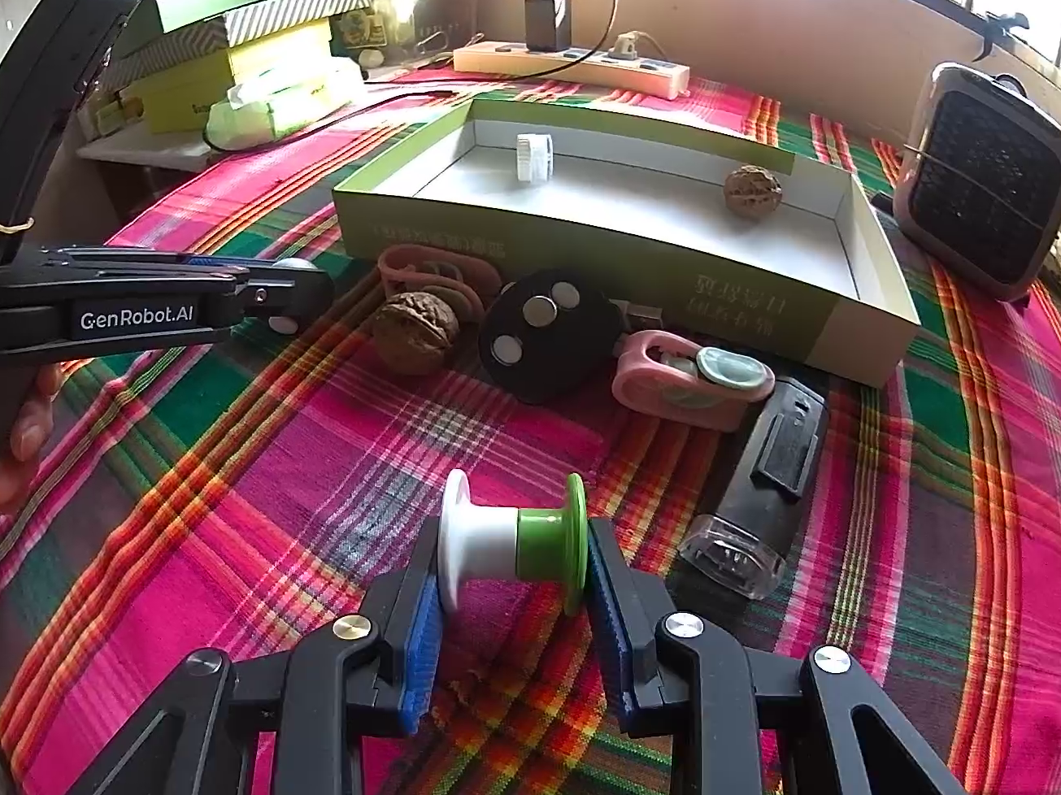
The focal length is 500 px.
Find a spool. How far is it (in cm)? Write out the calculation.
Position in the image: (480, 540)
Edge pixels: (439, 540), (586, 543)
Size in pixels = sqrt((586 - 439)**2 + (543 - 540)**2) = 147 px
Real size ~ 3.0 cm
Distance = focal length * real size / size in pixels = 500 * 3.0 / 147 = 10.2 cm
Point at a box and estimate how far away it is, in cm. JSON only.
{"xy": [178, 97], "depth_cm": 41.6}
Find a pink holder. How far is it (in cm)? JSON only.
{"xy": [647, 386], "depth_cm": 14.6}
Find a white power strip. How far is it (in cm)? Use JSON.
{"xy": [661, 78], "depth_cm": 37.9}
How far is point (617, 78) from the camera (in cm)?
40.0
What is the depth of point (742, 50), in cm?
45.1
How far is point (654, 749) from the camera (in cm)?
9.3
